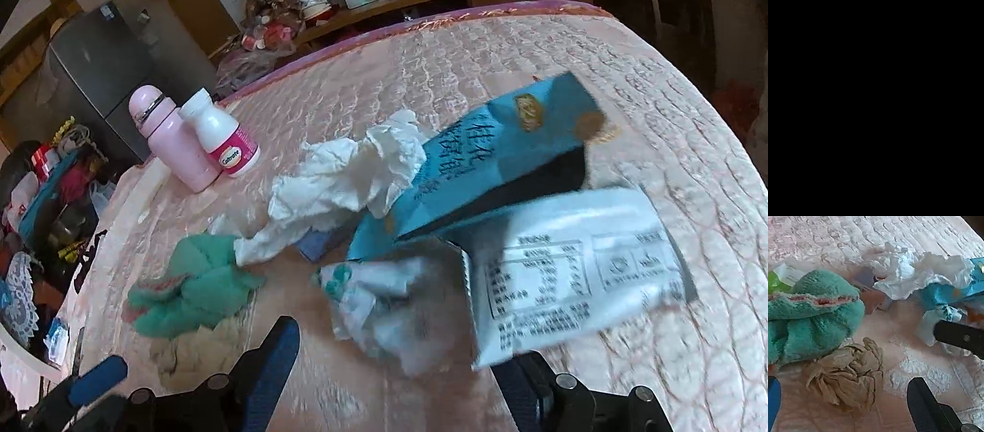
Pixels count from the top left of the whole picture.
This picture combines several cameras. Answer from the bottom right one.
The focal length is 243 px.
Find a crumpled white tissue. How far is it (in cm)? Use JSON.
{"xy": [909, 271], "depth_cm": 22.8}
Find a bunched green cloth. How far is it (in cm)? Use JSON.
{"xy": [804, 317], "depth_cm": 16.5}
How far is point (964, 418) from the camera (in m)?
0.190
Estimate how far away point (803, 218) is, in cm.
34.8
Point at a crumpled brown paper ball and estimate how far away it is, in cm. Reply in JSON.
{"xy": [847, 377], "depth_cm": 14.5}
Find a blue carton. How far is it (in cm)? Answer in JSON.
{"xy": [973, 283], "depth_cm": 23.7}
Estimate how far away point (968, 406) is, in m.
0.199
